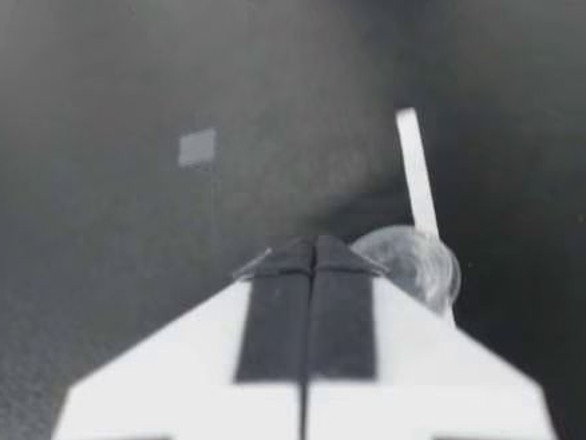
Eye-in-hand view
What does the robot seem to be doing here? It seems to be moving its gripper close to a clear round object on a dark surface, perhaps to pick it up.
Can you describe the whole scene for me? A white gripper with dark finger pads reaches over a dark grey surface. Just to the right of its tips is a clear, round object, with a narrow white strip running past it. A small pale grey square patch lies further away on the left.
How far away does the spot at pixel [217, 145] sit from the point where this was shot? By my estimate, the spot at pixel [217, 145] is 42.9 cm from the camera.
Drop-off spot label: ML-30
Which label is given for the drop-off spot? The drop-off spot is labelled ML-30.
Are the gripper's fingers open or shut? Shut, or very nearly so
